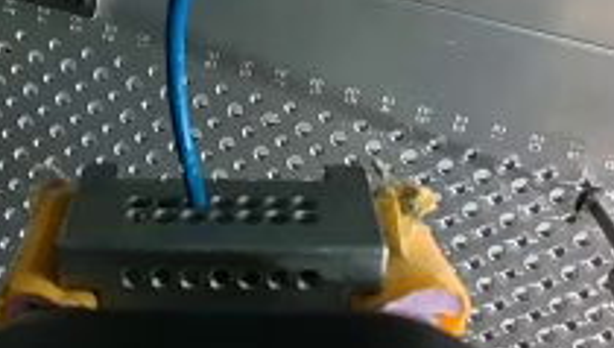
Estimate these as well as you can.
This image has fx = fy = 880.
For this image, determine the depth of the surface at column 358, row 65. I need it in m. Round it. 0.50 m
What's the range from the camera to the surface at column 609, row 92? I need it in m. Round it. 0.49 m
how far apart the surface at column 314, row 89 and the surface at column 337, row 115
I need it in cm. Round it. 2 cm
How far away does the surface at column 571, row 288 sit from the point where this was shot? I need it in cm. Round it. 52 cm
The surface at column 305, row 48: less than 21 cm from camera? nope
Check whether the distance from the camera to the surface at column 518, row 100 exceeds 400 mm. yep
